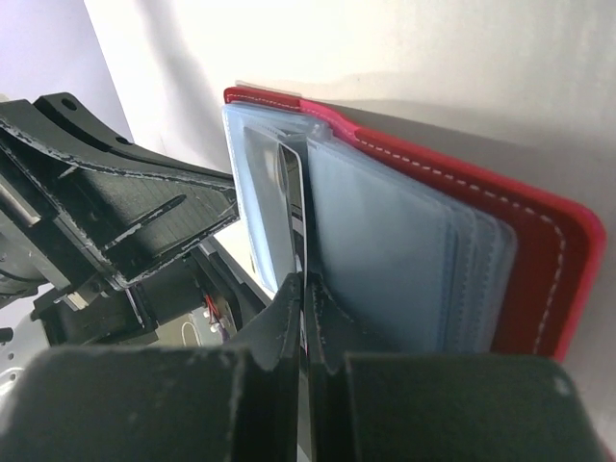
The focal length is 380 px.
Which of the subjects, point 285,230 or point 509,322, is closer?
point 509,322

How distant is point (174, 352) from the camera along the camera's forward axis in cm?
3.4

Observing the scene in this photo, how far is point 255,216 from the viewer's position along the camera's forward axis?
17.5cm

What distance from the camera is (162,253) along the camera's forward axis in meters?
0.194

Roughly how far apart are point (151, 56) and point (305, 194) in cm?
21.9

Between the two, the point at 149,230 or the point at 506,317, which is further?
the point at 149,230

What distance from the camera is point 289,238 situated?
152 mm

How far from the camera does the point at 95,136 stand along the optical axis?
189mm

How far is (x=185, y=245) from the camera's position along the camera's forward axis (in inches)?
7.48

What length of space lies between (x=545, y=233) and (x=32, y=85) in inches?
22.72

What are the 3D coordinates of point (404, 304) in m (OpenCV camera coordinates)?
(0.025, 0.019, 0.098)

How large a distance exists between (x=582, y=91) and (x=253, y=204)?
129mm

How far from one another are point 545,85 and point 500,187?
0.067 feet

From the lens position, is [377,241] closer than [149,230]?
Yes

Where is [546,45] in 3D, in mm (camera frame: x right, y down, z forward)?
(43, -34, 70)

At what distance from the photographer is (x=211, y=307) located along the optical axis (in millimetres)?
380

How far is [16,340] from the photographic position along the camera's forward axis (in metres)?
0.316

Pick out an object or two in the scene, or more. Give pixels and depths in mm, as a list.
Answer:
- credit card (296, 206): 135 mm
